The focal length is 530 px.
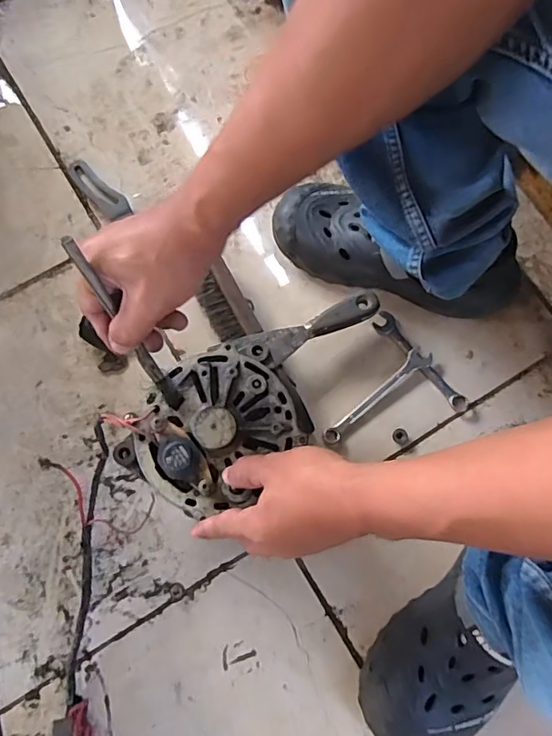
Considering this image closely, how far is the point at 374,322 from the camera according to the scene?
622 millimetres

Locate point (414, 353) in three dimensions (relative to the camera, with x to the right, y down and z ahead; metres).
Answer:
(0.161, -0.016, 0.611)

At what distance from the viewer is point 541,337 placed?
0.63 m

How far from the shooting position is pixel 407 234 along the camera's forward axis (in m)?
0.46

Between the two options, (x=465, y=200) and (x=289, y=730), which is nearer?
(x=465, y=200)

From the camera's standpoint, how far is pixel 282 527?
345mm

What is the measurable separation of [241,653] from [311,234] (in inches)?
17.74

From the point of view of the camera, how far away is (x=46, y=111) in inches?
27.54

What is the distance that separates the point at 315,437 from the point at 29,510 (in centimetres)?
32.1

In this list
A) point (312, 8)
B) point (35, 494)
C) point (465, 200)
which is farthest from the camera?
point (35, 494)

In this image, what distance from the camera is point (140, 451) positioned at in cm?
43.8

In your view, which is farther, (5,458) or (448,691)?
(5,458)

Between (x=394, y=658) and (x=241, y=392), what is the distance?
293mm

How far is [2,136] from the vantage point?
69.0 cm

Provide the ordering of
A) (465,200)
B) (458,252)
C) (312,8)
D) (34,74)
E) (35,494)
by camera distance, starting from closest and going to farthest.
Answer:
(312,8), (465,200), (458,252), (35,494), (34,74)

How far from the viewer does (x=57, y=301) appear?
2.092ft

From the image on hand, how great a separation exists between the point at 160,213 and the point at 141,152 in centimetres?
40.8

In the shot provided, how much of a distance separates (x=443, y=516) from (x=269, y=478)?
12.6cm

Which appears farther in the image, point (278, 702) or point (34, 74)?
point (34, 74)

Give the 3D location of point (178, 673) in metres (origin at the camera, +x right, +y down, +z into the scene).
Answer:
(-0.099, 0.309, 0.534)

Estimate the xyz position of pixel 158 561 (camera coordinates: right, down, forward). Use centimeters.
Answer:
(-12.5, 20.6, 56.1)

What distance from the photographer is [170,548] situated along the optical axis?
0.56m

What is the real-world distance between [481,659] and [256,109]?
1.579 ft
